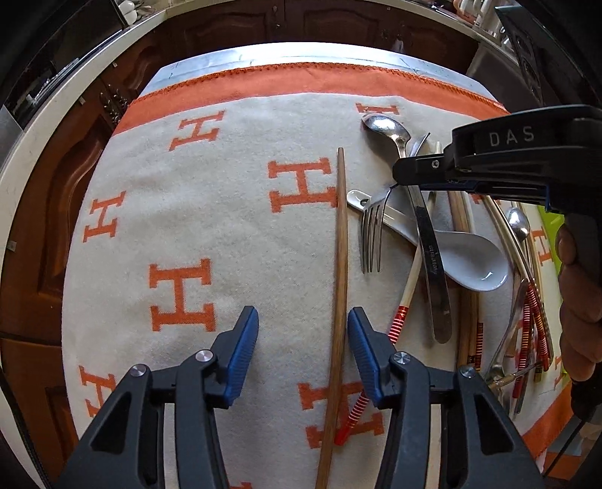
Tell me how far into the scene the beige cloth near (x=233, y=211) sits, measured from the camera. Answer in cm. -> The beige cloth near (x=233, y=211) sits about 14.8 cm away.
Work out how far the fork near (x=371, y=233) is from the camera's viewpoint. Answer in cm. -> 14.0 cm.
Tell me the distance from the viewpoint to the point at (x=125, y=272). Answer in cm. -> I'd say 13.2 cm.
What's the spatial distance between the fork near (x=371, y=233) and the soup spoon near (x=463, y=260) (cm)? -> My estimate is 6.8 cm.
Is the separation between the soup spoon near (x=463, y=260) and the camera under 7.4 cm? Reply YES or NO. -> NO.
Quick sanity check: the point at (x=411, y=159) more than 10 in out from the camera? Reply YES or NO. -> NO.
